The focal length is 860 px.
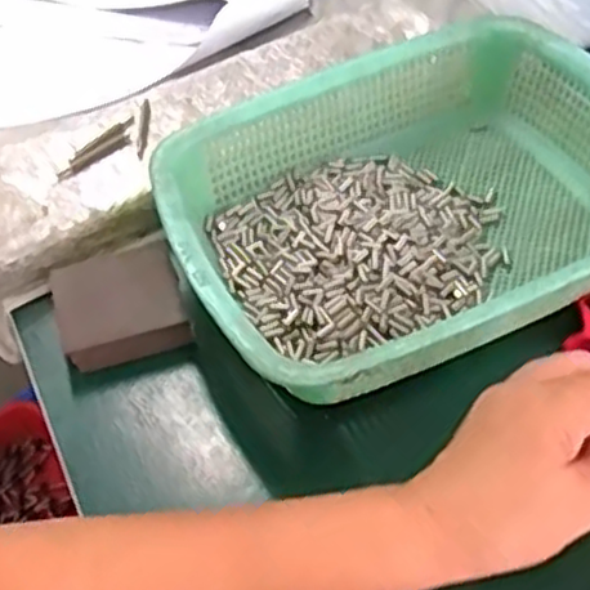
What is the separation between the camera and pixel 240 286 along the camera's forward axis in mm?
555

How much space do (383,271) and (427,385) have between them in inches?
2.89

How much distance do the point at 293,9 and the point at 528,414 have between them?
1.536 ft

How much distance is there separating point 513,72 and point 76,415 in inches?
14.90

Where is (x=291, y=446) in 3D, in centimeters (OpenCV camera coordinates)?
(-0.3, 8.6, 50.9)

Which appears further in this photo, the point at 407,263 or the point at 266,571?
the point at 407,263

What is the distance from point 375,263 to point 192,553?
22.6 centimetres

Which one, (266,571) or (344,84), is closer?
(266,571)

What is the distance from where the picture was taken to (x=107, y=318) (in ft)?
1.734

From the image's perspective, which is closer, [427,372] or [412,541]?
[412,541]

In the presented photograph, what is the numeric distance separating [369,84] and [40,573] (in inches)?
15.16

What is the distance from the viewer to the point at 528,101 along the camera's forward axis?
619mm

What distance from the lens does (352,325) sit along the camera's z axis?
518 millimetres

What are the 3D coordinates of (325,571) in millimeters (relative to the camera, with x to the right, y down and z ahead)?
(12, 118, 392)

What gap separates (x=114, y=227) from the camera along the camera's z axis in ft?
1.875

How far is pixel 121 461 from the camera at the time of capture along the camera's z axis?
0.501 meters

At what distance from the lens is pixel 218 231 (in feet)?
1.912

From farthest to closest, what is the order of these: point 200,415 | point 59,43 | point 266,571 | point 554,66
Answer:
1. point 59,43
2. point 554,66
3. point 200,415
4. point 266,571

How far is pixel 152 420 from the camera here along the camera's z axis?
1.676 ft

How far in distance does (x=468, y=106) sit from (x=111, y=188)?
0.881ft

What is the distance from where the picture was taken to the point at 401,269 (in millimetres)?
543

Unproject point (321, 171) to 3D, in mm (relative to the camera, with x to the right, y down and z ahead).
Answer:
(19, -87, 610)

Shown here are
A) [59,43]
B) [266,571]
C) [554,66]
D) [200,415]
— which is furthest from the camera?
[59,43]
